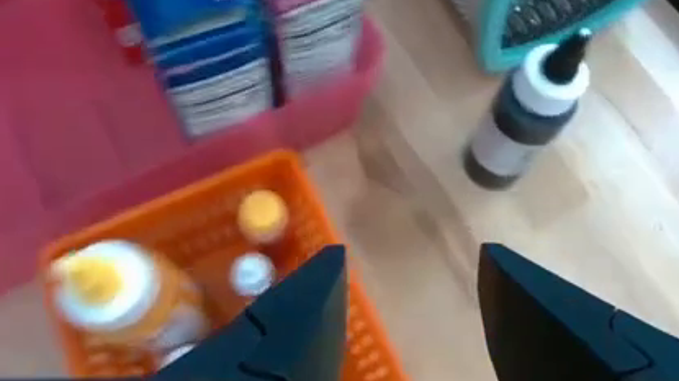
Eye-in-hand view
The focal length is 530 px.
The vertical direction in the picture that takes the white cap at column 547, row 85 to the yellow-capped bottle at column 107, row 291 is down.
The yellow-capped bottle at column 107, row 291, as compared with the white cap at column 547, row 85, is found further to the left in the image.
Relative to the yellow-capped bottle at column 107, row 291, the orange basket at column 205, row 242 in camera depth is farther.
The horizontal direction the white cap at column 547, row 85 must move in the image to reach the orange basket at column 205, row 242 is left.
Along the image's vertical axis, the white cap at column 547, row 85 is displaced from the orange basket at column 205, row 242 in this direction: up.
